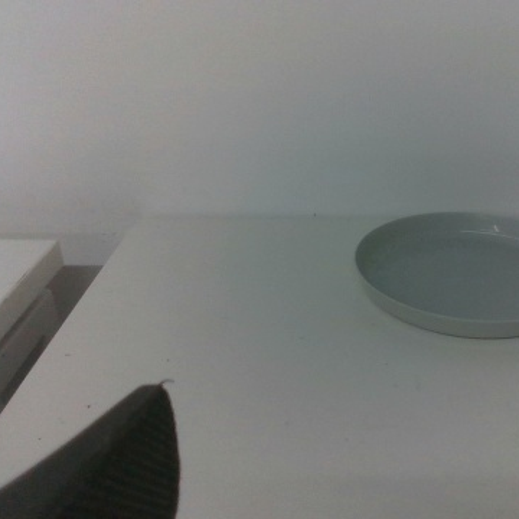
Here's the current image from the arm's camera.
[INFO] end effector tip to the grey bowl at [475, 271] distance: 43 cm
